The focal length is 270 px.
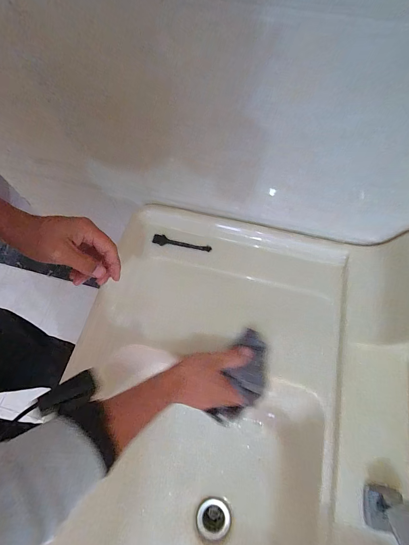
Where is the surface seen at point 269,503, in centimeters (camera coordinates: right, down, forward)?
(11.5, 40.8, 47.8)

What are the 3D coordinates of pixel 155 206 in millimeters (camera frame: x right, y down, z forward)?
(-96, -129, 530)

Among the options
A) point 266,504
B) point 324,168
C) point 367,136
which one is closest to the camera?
point 367,136

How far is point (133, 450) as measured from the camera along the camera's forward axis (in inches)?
20.98

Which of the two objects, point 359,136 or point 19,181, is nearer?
point 359,136

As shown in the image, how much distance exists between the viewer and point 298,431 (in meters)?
0.487

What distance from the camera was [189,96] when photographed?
328mm

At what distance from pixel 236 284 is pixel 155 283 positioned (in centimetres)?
14.8

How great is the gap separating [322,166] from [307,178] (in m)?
0.027

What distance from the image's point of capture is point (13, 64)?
34.6 centimetres

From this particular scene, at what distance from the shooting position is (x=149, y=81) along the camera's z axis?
332mm

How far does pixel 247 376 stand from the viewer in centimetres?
40.4

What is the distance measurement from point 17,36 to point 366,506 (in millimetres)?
718

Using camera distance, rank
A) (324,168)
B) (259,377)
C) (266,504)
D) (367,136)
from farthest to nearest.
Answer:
1. (266,504)
2. (259,377)
3. (324,168)
4. (367,136)

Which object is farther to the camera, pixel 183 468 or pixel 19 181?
pixel 19 181

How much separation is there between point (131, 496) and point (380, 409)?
46.3cm

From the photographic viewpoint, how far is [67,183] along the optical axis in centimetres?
55.0

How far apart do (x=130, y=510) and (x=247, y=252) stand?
1.713ft

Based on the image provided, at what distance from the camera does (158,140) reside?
402mm

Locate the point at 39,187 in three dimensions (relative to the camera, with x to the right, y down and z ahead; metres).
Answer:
(-0.353, -0.182, 0.578)

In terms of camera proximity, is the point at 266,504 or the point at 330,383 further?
the point at 266,504

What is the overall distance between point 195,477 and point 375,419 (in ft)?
1.128

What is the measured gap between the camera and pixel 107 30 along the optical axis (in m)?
0.297
